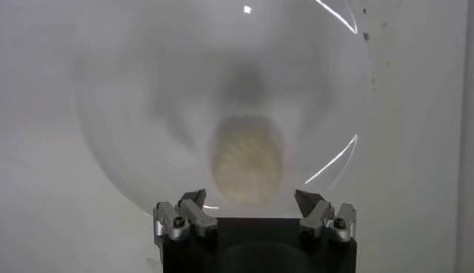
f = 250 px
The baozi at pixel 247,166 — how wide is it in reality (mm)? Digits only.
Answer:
83
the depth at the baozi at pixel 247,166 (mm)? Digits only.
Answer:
293
